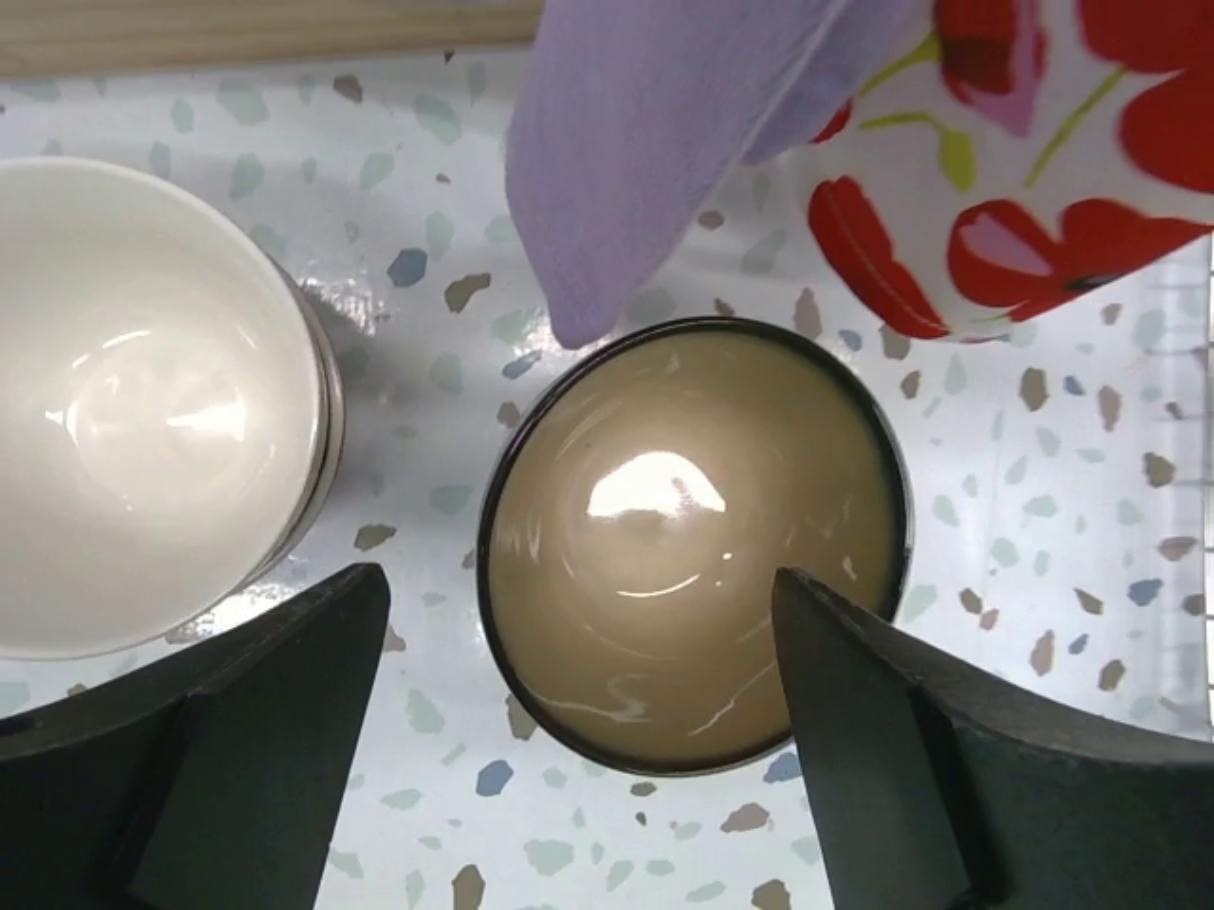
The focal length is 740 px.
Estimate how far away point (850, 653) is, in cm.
10.1
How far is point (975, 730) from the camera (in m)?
0.070
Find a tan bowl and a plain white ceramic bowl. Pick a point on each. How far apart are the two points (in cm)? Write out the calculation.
Tan bowl: at (710, 454), depth ~ 24.2 cm
Plain white ceramic bowl: at (162, 399), depth ~ 22.2 cm
Offset across the image ~ 16.9 cm
Depth offset = 24.2 - 22.2 = 2.0 cm
Straight-line distance = sqrt(offset across the image**2 + depth offset**2) = sqrt(16.9**2 + 2.0**2) = 17.0 cm
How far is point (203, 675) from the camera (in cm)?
8.7
